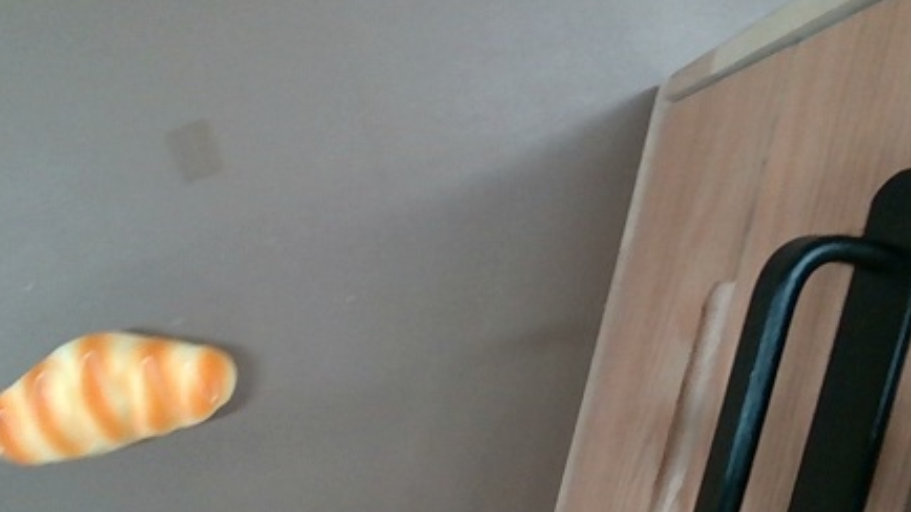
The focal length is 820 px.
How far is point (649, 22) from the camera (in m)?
0.442
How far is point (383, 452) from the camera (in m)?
0.463
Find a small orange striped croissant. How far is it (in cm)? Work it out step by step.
Location: (110, 391)
Endpoints: (84, 336), (118, 448)
Size in the image = √((118 - 84)² + (448 - 336)²) = 117 px
Actual size ≈ 6.1 cm
Distance = focal length × actual size / size in the image = 820 × 6.1 / 117 = 42.8 cm
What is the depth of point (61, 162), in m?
0.429
